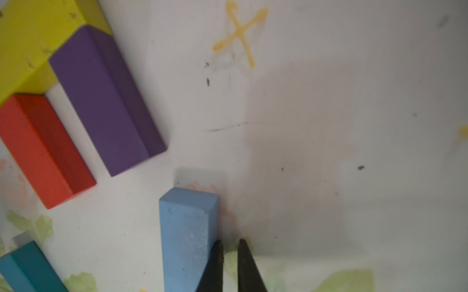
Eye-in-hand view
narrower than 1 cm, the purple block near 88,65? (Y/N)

N

